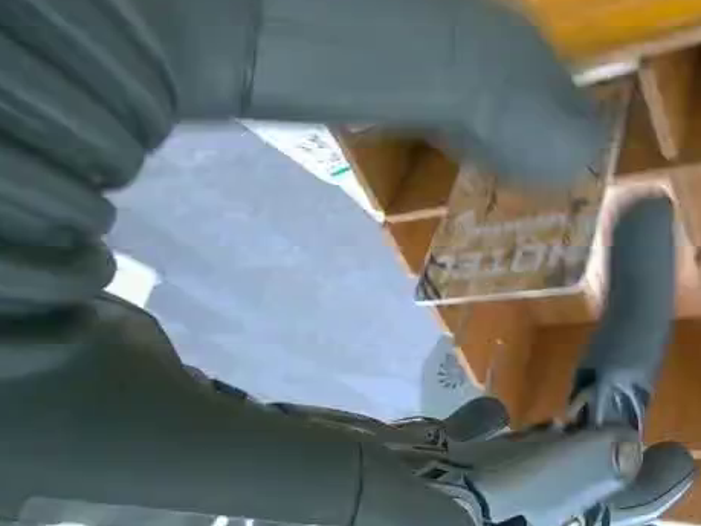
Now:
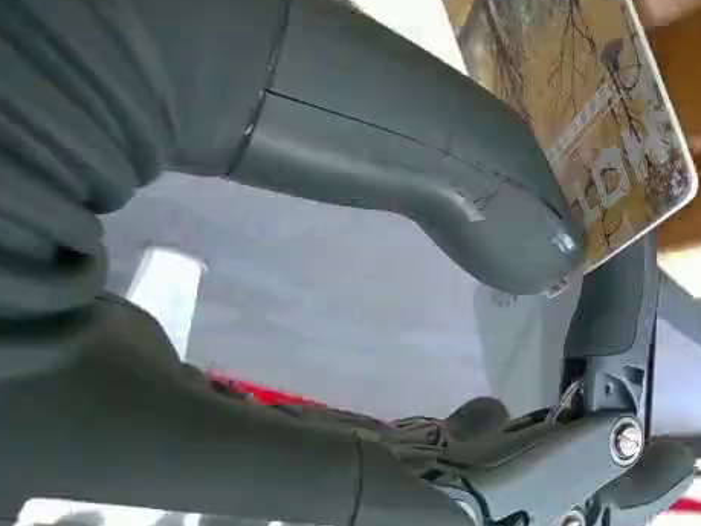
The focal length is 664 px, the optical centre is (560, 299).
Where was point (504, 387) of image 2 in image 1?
hidden
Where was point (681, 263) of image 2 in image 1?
hidden
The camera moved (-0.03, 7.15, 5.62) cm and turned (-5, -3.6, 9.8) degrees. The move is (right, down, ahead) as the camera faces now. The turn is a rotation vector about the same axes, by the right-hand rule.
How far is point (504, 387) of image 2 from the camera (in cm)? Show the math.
In image 1: hidden, so can't triangulate
Estimated depth ≈ 121.4 cm
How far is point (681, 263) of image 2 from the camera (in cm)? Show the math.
In image 1: hidden, so can't triangulate
Estimated depth ≈ 22.2 cm
